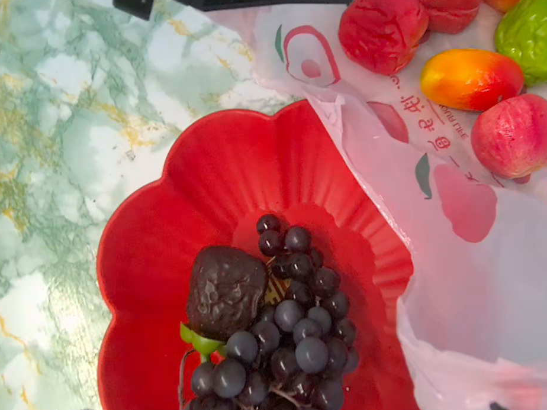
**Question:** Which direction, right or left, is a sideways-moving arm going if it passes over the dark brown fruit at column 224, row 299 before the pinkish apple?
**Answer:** Right.

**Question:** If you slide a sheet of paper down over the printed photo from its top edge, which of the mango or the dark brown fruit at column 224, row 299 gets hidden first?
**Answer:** The mango.

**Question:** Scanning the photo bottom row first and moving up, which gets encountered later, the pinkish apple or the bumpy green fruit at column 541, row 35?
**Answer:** The bumpy green fruit.

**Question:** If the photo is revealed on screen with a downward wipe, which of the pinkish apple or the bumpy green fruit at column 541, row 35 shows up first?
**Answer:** The bumpy green fruit.

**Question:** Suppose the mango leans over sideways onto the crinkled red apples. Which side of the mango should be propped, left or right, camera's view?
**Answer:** Left.

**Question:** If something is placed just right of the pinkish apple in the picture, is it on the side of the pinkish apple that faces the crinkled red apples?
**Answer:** No.

